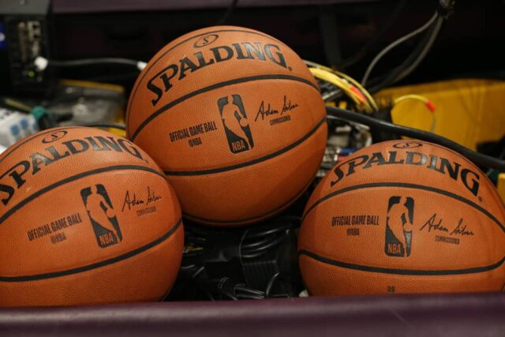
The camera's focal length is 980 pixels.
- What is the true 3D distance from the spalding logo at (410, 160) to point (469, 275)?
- 15 cm
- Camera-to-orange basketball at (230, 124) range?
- 119 cm
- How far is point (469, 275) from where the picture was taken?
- 110 cm
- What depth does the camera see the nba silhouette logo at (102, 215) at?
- 108 cm
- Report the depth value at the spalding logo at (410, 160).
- 115 cm
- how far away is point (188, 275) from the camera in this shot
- 128 cm
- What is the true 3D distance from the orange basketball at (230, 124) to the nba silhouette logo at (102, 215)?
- 20 cm
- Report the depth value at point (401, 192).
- 112 cm
